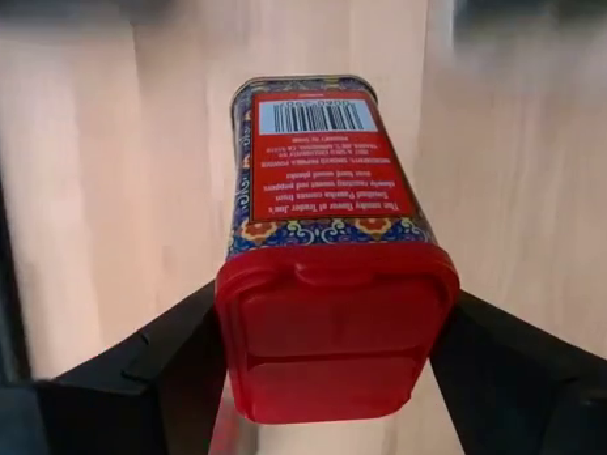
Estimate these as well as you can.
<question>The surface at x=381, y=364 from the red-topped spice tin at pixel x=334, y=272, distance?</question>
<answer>approximately 1.2 inches</answer>
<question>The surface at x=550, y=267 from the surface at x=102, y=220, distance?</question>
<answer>approximately 12.6 inches</answer>
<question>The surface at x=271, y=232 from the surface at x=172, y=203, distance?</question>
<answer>approximately 9.4 inches</answer>
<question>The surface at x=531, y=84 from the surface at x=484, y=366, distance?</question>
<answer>approximately 9.8 inches</answer>
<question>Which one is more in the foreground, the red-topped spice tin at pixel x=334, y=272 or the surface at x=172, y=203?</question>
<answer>the red-topped spice tin at pixel x=334, y=272</answer>
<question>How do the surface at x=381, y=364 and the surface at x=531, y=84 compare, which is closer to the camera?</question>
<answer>the surface at x=381, y=364</answer>
